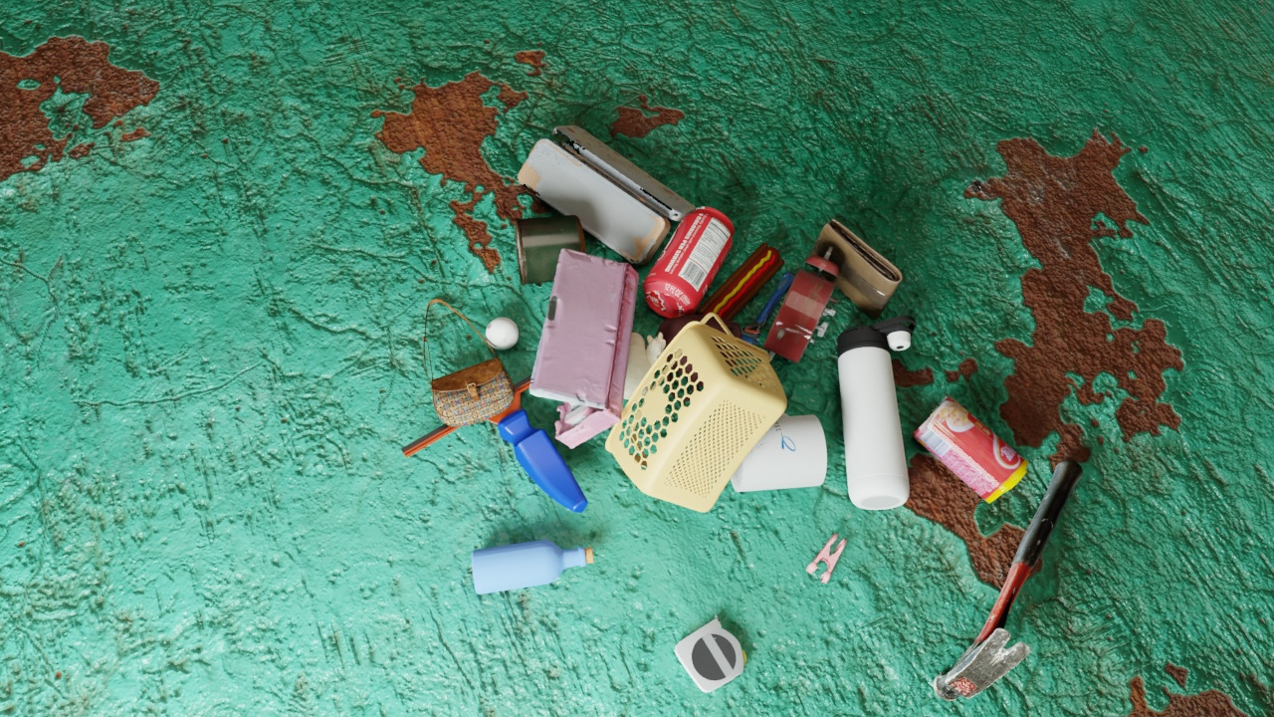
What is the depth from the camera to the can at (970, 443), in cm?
108.9
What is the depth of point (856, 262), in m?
1.16
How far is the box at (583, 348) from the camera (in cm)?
105.4
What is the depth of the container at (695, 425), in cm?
101.4
